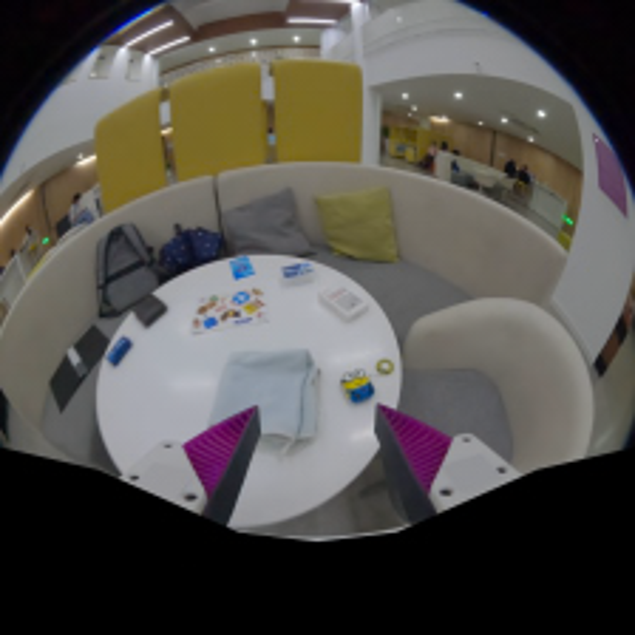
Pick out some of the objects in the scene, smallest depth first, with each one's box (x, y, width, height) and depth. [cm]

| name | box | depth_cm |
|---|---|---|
| yellow and blue toy | [340, 369, 34, 34] | 45.9 |
| light blue cloth | [210, 349, 108, 99] | 48.0 |
| yellow tape roll | [377, 360, 17, 14] | 51.8 |
| dark blue case | [108, 337, 25, 29] | 53.0 |
| black wallet | [133, 295, 34, 31] | 62.5 |
| white calculator | [320, 286, 49, 34] | 63.7 |
| sticker sheet | [193, 289, 76, 46] | 65.6 |
| blue and white packet | [281, 264, 34, 19] | 71.6 |
| blue card | [230, 255, 25, 26] | 80.4 |
| gray backpack | [96, 224, 63, 94] | 100.0 |
| yellow-green pillow | [315, 187, 85, 74] | 122.8 |

